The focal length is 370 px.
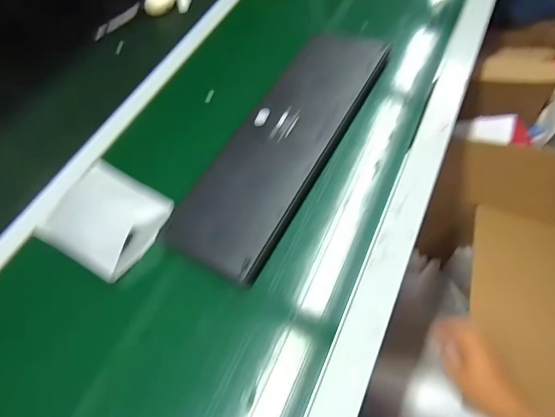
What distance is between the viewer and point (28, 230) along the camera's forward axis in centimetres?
47.8

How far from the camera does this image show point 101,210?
47.4 centimetres

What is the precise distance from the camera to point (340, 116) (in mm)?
520

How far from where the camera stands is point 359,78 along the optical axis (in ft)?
1.800

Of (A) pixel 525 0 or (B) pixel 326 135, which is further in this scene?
(A) pixel 525 0

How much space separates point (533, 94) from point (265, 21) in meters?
0.587

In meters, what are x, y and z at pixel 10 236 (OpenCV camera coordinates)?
(-0.341, 0.036, 0.473)

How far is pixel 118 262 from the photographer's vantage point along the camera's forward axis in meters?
0.429

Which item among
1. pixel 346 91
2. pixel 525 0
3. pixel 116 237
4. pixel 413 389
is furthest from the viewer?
pixel 525 0

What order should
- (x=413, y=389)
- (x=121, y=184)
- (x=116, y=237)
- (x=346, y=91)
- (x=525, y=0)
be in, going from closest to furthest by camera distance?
(x=116, y=237), (x=121, y=184), (x=346, y=91), (x=413, y=389), (x=525, y=0)

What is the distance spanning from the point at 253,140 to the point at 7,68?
0.443 meters

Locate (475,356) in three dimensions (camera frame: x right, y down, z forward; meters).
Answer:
(0.235, 0.175, 0.441)

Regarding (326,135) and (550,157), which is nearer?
(326,135)

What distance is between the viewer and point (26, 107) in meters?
0.631

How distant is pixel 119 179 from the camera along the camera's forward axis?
499 mm

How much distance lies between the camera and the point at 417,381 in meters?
0.619

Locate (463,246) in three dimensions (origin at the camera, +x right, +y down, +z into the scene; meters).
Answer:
(0.454, 0.093, 0.908)

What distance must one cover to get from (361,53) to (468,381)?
47.2 cm

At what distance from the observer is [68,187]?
50.8 centimetres

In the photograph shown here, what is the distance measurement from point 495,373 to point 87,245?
1.638 feet

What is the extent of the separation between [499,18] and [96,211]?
1.094m

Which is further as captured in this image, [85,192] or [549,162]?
[549,162]

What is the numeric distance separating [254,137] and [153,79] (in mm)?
243
